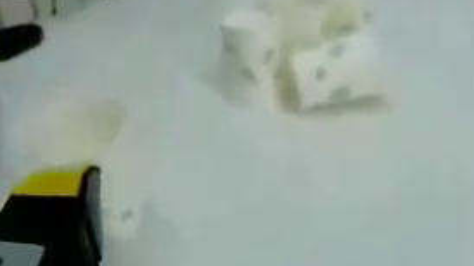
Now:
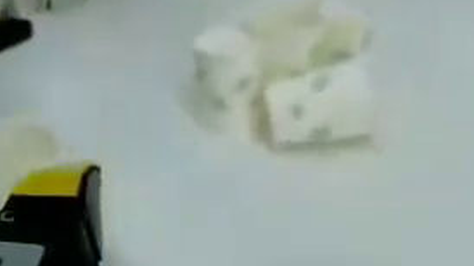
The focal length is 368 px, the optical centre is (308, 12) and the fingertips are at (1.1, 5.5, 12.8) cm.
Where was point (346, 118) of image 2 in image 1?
[361, 80]
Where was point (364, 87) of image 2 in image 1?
[374, 54]
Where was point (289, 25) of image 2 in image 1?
[298, 4]
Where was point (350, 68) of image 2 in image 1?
[360, 37]
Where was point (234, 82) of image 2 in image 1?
[261, 53]
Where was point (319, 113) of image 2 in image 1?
[338, 76]
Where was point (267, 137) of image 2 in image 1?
[292, 102]
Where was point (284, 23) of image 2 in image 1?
[294, 3]
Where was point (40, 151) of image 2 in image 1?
[83, 139]
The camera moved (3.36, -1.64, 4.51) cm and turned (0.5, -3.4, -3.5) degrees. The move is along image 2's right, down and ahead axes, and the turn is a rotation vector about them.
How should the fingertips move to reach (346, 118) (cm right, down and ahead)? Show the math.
Same point in image 1: (361, 80)
Lens distortion: small
With the camera's turn undone = (361, 80) rotated by (-0.5, 3.4, 3.5) degrees = (379, 88)
Disparity in x = 379 - 346 = 33 px
Pixels from centre = 379 - 308 = 71 px
Depth = (focal length * move right - pixels from centre * move ahead) / disparity = (368 * 3.36 - 71 * 4.51) / 33 = (1236.48 - 320.21) / 33 = 916.27 / 33 = 27.8 cm
Right of the camera: about 2.9 cm
Down from the camera: about 8.3 cm
Offset = (right, down, depth) - fingertips = (2.9, 8.3, 27.8) - (1.1, 5.5, 12.8) = (1.8, 2.8, 15.0) cm
Would closing now pinch that exact spot? no
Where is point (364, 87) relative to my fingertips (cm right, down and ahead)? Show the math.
Same point in image 1: (374, 54)
Lens distortion: small
With the camera's turn undone = (374, 54) rotated by (-0.5, 3.4, 3.5) degrees = (394, 62)
Disparity in x = 394 - 364 = 30 px
Pixels from centre = 394 - 308 = 86 px
Depth = (focal length * move right - pixels from centre * move ahead) / disparity = (368 * 3.36 - 86 * 4.51) / 30 = (1236.48 - 387.86) / 30 = 848.62 / 30 = 28.3 cm
Right of the camera = (x - centre x) * depth / focal length = (364 - 308) * 28.3 / 368 = 4.3 cm
Down from the camera = (y - centre y) * depth / focal length = (87 - 12) * 28.3 / 368 = 5.8 cm
Offset = (right, down, depth) - fingertips = (4.3, 5.8, 28.3) - (1.1, 5.5, 12.8) = (3.2, 0.3, 15.5) cm
Would closing now pinch that exact spot? no
